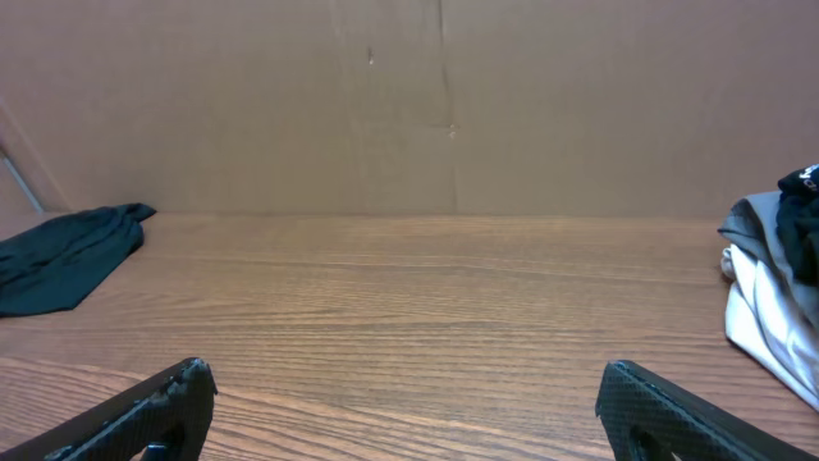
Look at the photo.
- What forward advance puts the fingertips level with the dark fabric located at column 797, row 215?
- 0.235 metres
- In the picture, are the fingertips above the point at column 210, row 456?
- yep
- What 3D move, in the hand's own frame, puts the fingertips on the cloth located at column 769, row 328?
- right: 0.279 metres, down: 0.130 metres and forward: 0.187 metres
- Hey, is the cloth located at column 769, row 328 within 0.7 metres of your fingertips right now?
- yep
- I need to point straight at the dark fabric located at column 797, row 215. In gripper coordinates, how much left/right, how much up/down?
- right: 0.313 metres and down: 0.056 metres
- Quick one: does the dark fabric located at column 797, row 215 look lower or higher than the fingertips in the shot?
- higher
